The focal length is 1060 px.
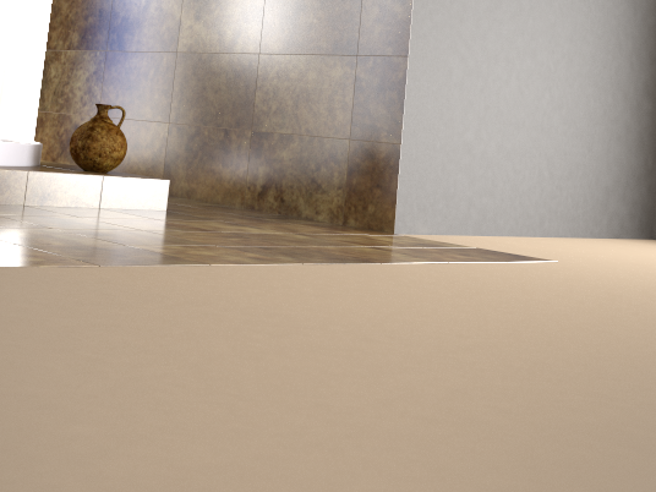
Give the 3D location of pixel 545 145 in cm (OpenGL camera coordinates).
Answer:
(103, 49, -516)

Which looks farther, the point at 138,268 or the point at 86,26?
the point at 86,26

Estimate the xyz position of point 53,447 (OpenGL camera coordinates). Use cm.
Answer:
(-26, -19, -105)

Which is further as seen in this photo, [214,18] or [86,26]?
[86,26]

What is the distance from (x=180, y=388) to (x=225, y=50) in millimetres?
3814

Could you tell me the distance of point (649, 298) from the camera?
3.02 m

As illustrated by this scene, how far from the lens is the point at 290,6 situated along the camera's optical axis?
4713 mm

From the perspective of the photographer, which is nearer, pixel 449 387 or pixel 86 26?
pixel 449 387

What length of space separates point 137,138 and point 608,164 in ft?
8.02

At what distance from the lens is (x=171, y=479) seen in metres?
1.01

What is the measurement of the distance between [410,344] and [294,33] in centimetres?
306

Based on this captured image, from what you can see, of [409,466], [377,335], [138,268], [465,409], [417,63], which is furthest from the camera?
[417,63]

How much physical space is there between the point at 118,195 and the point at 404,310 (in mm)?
2062

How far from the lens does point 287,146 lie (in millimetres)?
4730

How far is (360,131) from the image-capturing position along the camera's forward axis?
4.46m

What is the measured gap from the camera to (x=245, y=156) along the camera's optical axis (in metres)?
4.90

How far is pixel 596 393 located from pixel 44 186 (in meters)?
2.60

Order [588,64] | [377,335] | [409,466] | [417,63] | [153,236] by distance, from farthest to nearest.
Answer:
[588,64]
[417,63]
[153,236]
[377,335]
[409,466]

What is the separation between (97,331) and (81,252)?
0.96 meters

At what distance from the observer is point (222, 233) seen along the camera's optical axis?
3520mm

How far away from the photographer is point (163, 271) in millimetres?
2418

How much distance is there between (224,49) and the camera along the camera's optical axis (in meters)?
5.00

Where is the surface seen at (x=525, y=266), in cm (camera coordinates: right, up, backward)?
(63, -5, -357)
